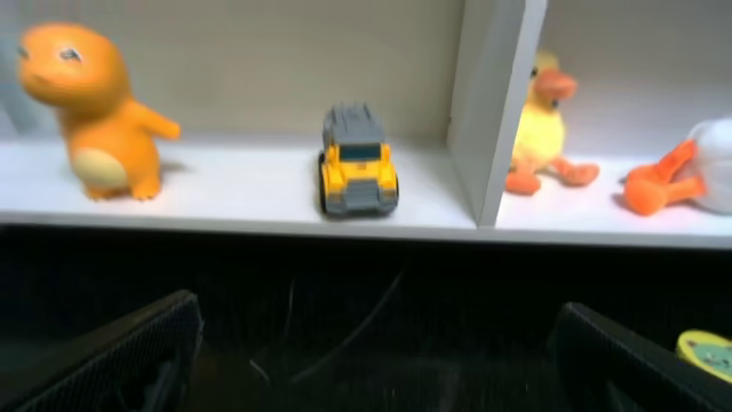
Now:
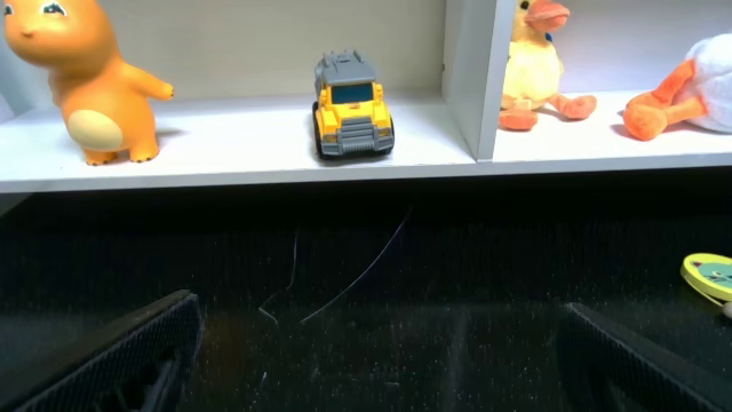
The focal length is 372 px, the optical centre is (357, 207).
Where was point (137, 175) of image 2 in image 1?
[140, 215]
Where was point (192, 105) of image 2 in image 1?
[198, 138]
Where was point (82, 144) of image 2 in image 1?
[85, 180]
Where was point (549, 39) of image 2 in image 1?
[556, 105]
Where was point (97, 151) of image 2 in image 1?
[99, 187]
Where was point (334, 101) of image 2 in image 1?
[341, 159]
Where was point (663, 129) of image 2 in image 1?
[663, 206]
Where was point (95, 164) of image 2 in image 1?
[96, 198]
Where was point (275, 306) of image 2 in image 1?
[266, 360]
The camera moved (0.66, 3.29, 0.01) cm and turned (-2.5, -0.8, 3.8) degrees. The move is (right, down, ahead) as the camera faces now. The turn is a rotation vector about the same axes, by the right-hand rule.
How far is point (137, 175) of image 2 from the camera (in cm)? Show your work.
Match in image 1: (140, 215)
Lens distortion: small
Without the rotation = (140, 215) rotated by (2.5, 0.8, -3.8) degrees = (148, 213)
Shift in y = 213 - 175 = 38 px
Pixels from centre = 213 - 207 = 6 px
Depth = (focal length * move down - pixels from centre * move ahead) / shift = (372 * 3.29 - 6 * 0.01) / 38 = (1223.88 - 0.06) / 38 = 1223.82 / 38 = 32.2 cm
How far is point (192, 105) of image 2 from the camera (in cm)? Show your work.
Match in image 1: (198, 138)
Lens distortion: small
Without the rotation = (198, 138) rotated by (2.5, 0.8, -3.8) degrees = (198, 132)
Shift in y = 132 - 105 = 27 px
Pixels from centre = 132 - 207 = -75 px
Depth = (focal length * move down - pixels from centre * move ahead) / shift = (372 * 3.29 - (-75) * 0.01) / 27 = (1223.88 - (-0.75)) / 27 = 1224.63 / 27 = 45.4 cm
